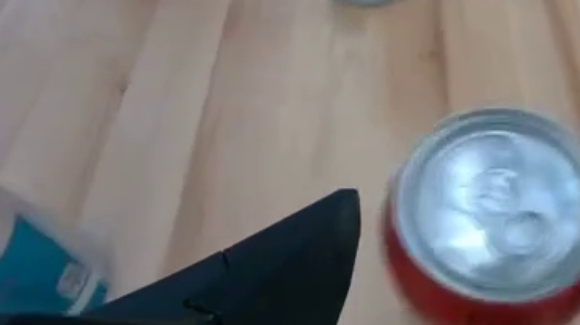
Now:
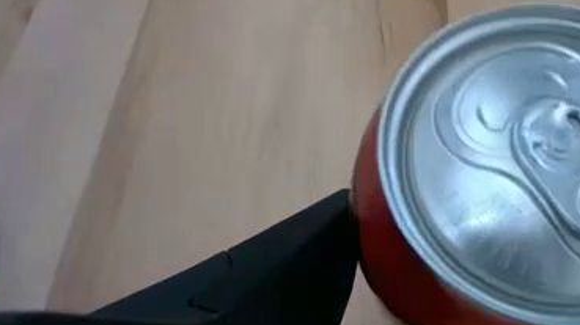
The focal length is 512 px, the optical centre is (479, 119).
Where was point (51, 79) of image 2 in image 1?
[142, 142]
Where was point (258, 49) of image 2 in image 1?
[298, 111]
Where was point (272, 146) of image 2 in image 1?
[312, 188]
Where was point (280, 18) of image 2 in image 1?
[314, 84]
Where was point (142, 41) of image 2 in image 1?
[208, 108]
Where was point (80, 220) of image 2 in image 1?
[171, 250]
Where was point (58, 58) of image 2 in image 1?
[147, 125]
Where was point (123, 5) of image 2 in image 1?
[192, 80]
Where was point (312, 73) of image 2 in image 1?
[340, 128]
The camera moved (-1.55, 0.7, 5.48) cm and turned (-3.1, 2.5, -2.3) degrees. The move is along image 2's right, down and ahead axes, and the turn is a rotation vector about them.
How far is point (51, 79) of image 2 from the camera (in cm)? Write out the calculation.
Match in image 1: (142, 142)
Lens distortion: too large to triangulate
Depth ~ 21.0 cm
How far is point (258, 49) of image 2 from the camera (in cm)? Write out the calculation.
Match in image 1: (298, 111)
Lens distortion: small
Corrected for the turn = (298, 111) rotated by (3.1, -2.5, 2.3) degrees = (273, 75)
Shift in y = 75 - 49 = 26 px
Pixels from centre = 75 - 119 = -44 px
Depth = (focal length * move down - pixels from centre * move ahead) / shift = (512 * 0.7 - (-44) * 5.48) / 26 = (358.4 - (-241.12)) / 26 = 599.52 / 26 = 23.1 cm
